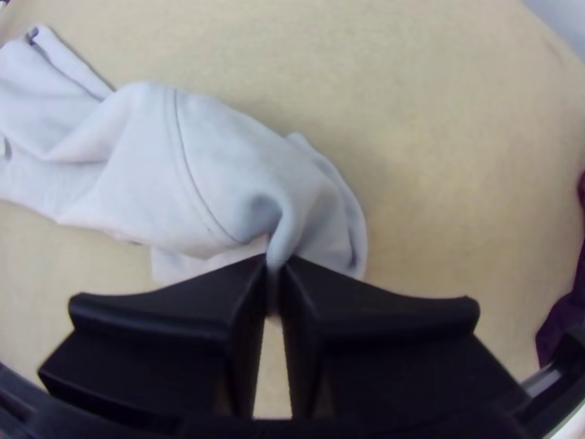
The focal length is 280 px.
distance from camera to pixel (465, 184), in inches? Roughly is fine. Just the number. 6
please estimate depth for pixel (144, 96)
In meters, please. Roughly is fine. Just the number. 0.13
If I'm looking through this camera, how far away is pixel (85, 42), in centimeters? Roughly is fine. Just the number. 17
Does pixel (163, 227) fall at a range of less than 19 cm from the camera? yes
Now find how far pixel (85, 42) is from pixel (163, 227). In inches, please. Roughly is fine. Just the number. 9
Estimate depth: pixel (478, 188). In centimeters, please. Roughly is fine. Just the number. 16
